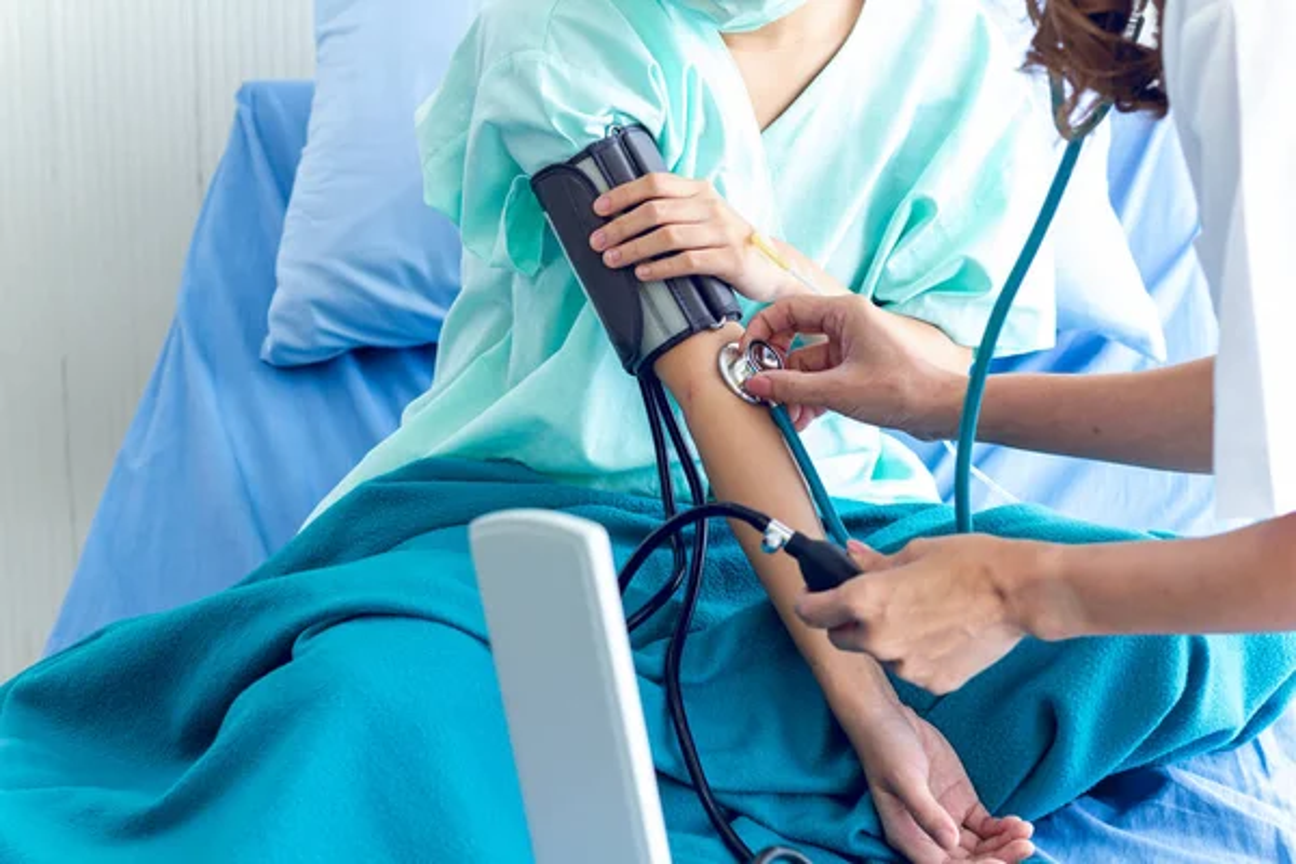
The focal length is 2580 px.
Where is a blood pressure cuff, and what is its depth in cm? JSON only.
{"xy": [621, 290], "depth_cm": 168.8}
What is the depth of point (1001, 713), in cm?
159.5
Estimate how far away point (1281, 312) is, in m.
1.256
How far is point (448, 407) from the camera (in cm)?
186.4
